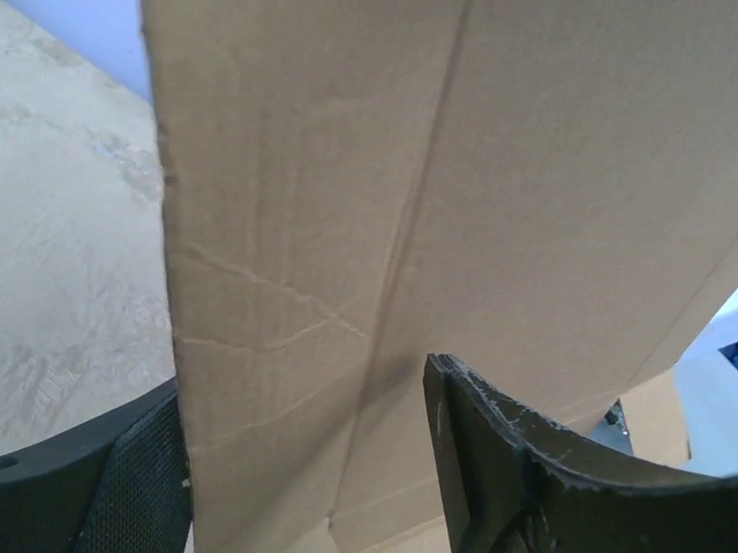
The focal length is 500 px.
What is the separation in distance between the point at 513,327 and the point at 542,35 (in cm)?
9.0

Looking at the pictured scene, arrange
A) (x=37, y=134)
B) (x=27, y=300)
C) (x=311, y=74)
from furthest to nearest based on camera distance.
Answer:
(x=37, y=134) → (x=27, y=300) → (x=311, y=74)

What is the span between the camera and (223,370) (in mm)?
91

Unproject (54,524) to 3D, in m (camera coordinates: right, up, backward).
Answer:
(-0.040, -0.032, -0.061)

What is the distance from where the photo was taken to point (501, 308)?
0.144 metres

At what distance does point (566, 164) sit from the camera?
0.392 feet

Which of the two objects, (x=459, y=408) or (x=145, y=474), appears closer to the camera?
(x=145, y=474)

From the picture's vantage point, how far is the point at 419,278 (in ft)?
0.375

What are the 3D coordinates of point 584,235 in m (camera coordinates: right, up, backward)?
(0.062, 0.012, -0.144)

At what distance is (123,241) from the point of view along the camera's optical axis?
39.0cm

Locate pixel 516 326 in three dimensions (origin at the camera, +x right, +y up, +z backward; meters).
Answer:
(0.046, -0.016, -0.157)

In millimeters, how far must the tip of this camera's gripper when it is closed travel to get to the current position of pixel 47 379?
210

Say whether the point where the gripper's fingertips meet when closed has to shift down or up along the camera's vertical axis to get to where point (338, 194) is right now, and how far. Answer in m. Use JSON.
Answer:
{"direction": "up", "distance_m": 0.040}

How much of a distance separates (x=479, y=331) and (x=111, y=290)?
294mm

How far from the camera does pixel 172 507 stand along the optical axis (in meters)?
0.103

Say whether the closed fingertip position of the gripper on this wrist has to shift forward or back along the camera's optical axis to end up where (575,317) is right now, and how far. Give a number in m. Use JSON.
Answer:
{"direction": "forward", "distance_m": 0.030}

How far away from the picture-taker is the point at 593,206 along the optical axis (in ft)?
0.450

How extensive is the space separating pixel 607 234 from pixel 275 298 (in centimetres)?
10.9

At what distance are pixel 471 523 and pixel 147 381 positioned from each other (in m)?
0.268

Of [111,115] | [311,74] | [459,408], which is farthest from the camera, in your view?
[111,115]

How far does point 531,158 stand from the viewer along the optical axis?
111mm

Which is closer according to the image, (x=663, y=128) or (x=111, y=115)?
(x=663, y=128)

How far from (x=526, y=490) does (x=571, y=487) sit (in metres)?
0.016

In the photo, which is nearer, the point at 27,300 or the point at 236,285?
the point at 236,285

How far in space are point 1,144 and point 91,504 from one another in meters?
0.406

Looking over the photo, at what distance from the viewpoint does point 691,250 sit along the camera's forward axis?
0.645 feet

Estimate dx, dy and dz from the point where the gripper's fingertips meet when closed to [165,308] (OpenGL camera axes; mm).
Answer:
(-144, 1, -226)
